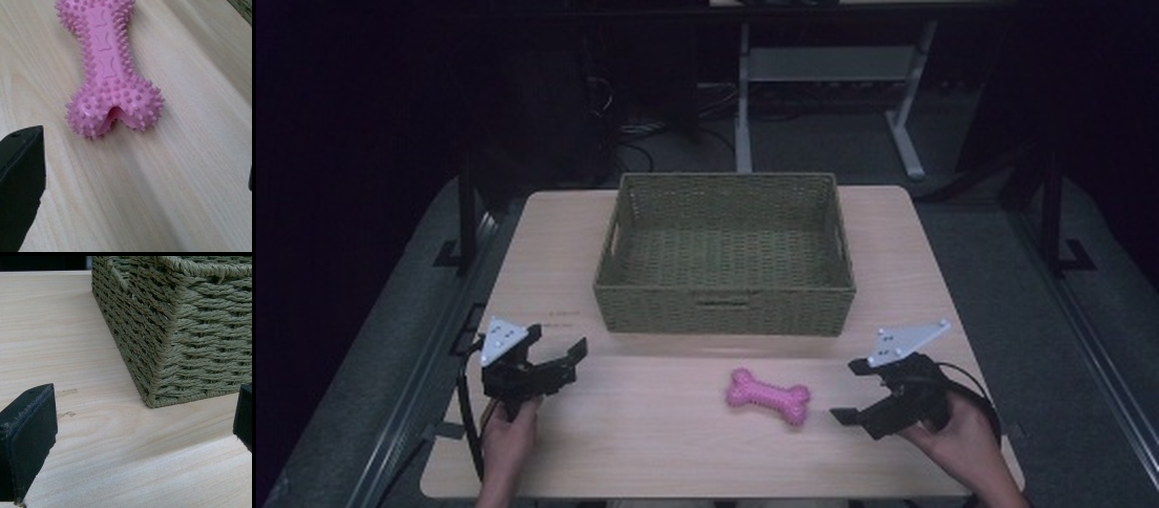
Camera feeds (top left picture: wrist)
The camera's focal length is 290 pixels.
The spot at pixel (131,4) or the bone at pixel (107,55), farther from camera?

Of the two, the spot at pixel (131,4) and the bone at pixel (107,55), the farther is the spot at pixel (131,4).

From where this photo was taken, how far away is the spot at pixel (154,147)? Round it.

From the lens, the spot at pixel (154,147) is about 0.18 m away.

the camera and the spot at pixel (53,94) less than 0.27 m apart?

yes

